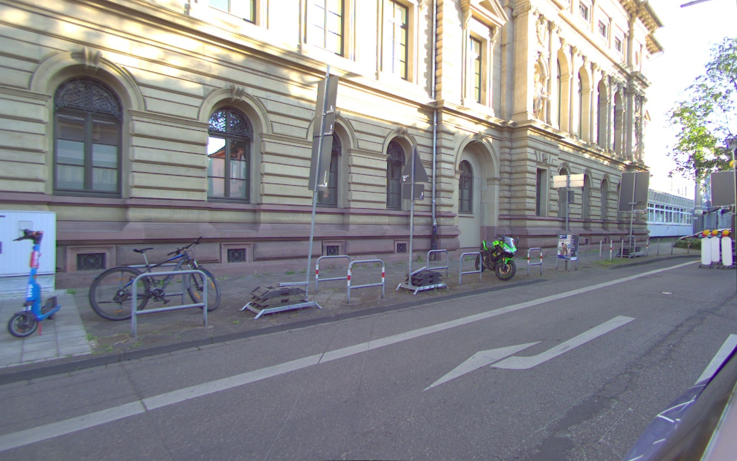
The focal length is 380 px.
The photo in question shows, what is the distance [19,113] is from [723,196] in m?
25.9

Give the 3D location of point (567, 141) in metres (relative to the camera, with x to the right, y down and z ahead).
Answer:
(10.64, -4.25, 19.85)

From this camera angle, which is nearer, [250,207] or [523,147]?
[250,207]

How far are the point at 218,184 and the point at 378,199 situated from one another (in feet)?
16.9

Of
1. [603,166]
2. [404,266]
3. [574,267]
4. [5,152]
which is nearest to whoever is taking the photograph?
[5,152]

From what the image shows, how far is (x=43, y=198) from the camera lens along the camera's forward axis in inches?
283

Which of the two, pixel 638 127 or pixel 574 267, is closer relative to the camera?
pixel 574 267

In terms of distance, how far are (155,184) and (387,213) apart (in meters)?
7.10

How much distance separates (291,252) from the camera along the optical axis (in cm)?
1051

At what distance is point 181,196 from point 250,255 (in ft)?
7.10

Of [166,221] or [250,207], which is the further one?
[250,207]

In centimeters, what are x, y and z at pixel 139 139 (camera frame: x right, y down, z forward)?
(-485, -181, 826)

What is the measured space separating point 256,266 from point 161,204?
2.62 m

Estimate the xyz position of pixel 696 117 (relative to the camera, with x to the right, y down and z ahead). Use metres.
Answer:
(24.73, -7.76, 28.34)

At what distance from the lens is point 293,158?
35.1 feet

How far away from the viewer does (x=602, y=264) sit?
15.0 m

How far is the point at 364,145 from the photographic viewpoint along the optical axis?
40.4 ft

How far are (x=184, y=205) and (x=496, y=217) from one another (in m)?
13.0

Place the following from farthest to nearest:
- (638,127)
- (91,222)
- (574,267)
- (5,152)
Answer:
(638,127) > (574,267) > (91,222) > (5,152)

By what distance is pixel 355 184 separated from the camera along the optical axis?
12.1 m

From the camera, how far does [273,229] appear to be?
33.1ft

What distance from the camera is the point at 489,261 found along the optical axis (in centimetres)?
1105

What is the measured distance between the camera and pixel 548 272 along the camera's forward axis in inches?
477
